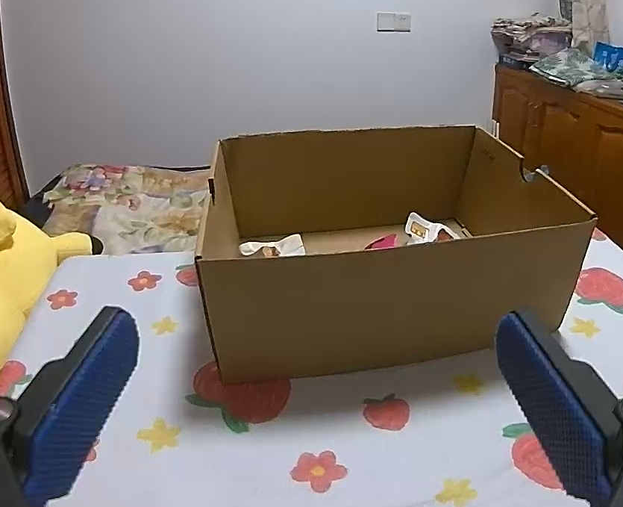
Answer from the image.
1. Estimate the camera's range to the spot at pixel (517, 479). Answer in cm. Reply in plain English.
The camera sees the spot at pixel (517, 479) at a depth of 26.1 centimeters.
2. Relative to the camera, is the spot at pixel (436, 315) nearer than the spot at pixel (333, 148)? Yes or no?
Yes.
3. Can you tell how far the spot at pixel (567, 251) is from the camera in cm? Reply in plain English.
Seen from the camera, the spot at pixel (567, 251) lies at a depth of 32.0 centimeters.
